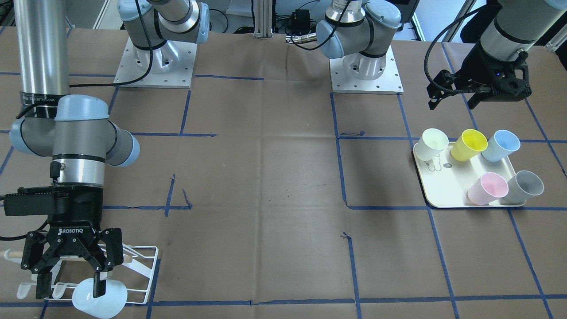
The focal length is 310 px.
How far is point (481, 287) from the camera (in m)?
0.776
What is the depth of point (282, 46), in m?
1.150
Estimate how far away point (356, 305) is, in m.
0.742
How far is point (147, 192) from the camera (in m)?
0.864
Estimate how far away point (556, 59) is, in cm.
121.9
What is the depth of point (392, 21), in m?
0.919
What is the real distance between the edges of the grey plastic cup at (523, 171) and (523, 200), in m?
0.083
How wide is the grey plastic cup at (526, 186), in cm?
10.1
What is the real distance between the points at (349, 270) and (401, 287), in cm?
13.3
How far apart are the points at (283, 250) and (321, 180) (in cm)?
23.3
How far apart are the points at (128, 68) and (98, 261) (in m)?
0.807
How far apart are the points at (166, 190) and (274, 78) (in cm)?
53.4
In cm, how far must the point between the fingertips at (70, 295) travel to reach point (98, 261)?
7.3
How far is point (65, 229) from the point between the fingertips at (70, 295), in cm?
10.4
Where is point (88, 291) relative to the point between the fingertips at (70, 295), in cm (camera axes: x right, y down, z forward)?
-3.4, 3.5, 9.8
